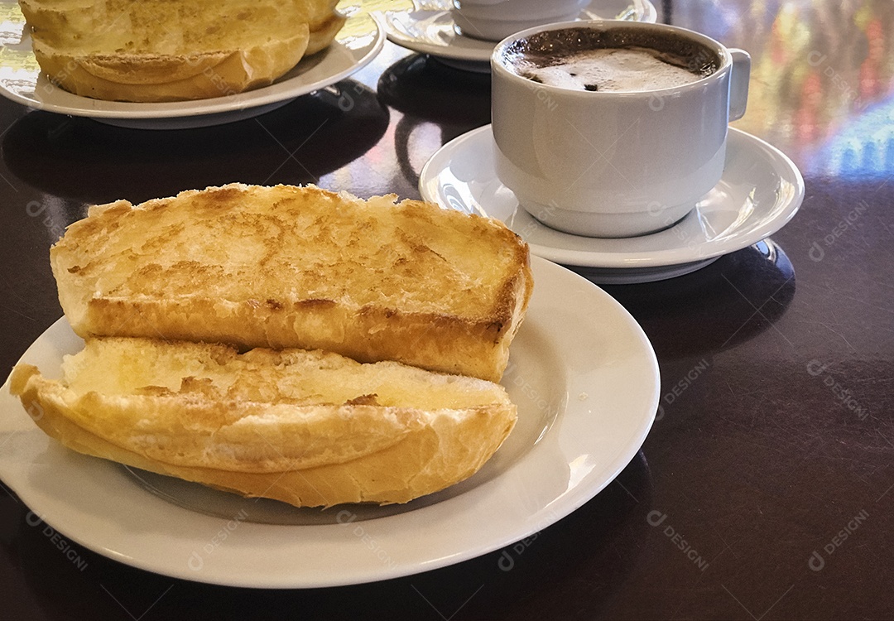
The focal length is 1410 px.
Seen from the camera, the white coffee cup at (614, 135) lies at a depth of 48.9 centimeters.
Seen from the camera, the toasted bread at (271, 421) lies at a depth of 38.4 centimeters.
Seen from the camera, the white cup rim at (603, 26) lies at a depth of 55.0 centimeters.
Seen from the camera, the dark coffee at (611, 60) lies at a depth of 53.5 centimeters.
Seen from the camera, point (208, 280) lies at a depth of 45.4 centimeters.
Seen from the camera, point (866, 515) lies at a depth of 40.3 centimeters.
